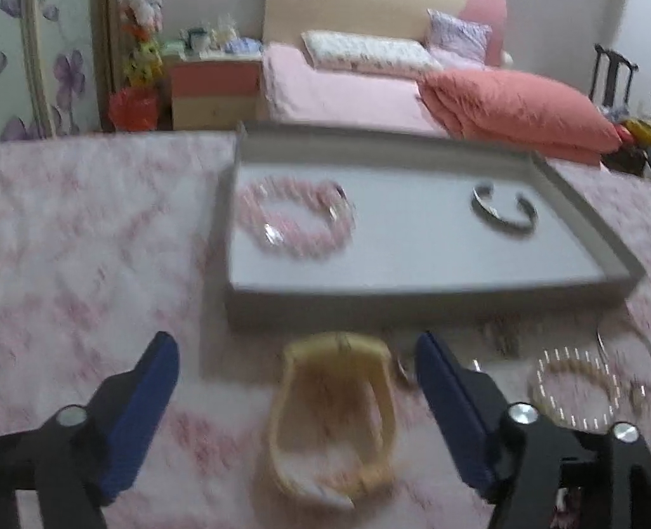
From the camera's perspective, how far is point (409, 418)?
179 mm

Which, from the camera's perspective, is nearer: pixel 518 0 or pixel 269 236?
pixel 269 236

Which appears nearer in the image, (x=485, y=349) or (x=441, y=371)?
(x=441, y=371)

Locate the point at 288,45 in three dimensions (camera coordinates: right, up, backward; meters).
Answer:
(-0.184, 1.164, -1.838)

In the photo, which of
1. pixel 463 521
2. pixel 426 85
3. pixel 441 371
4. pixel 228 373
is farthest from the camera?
pixel 426 85

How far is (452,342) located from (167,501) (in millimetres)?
172

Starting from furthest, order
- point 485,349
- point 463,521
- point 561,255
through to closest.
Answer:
point 561,255
point 485,349
point 463,521

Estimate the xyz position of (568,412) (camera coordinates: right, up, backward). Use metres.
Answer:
(0.144, -0.089, -0.186)

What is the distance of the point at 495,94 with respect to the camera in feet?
3.524

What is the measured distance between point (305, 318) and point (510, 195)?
272 millimetres

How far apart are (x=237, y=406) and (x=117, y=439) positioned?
0.109 meters

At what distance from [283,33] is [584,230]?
194.6cm

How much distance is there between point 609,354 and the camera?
0.221 metres

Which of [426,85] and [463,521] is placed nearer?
[463,521]

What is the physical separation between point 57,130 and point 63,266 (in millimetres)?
1474

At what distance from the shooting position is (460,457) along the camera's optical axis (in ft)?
0.255

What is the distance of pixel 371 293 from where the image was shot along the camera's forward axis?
0.190 metres

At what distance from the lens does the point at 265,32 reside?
1.768 meters

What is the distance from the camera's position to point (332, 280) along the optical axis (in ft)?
0.793

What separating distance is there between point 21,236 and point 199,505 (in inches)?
9.10

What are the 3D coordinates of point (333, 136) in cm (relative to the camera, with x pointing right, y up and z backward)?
(0.8, 11.7, -34.5)

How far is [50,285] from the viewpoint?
0.200 m

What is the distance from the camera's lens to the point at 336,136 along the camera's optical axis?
0.345 m
